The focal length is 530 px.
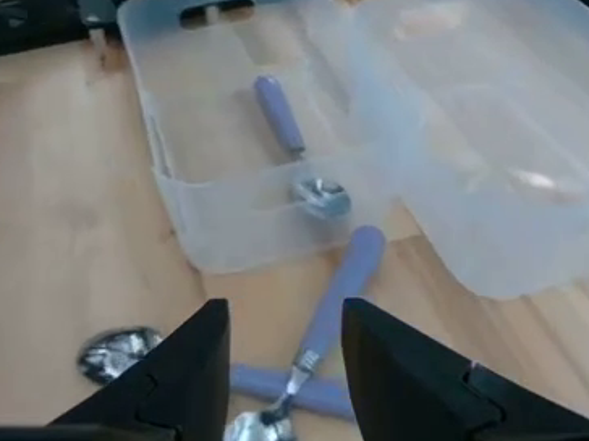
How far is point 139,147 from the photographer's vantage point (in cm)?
37.7

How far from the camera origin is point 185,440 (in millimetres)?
59

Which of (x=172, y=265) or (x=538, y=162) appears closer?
(x=172, y=265)

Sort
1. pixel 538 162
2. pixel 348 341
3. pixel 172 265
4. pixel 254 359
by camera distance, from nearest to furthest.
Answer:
1. pixel 348 341
2. pixel 254 359
3. pixel 172 265
4. pixel 538 162

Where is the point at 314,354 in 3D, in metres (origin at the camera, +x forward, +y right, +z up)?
(0.266, 0.009, -0.068)

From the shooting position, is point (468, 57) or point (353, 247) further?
point (468, 57)

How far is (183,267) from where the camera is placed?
12.13 inches

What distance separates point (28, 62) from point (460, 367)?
0.490 metres

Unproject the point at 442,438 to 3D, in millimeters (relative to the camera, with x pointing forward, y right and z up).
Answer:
(69, 19, -28)

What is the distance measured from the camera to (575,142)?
0.386 m

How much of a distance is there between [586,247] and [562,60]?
0.237 meters

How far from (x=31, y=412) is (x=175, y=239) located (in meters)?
0.126

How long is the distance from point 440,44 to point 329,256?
0.255 m

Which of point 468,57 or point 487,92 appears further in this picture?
point 468,57

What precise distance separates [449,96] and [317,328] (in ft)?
0.777

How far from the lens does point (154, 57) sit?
458mm

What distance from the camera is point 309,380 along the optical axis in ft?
0.850

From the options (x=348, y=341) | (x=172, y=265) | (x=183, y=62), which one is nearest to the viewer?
(x=348, y=341)

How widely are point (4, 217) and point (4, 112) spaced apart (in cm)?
12.3

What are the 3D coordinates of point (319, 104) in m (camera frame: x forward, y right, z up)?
(0.414, 0.018, 0.091)

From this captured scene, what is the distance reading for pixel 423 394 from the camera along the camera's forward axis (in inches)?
2.87

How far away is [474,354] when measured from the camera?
0.277 metres

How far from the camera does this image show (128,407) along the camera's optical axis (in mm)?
59
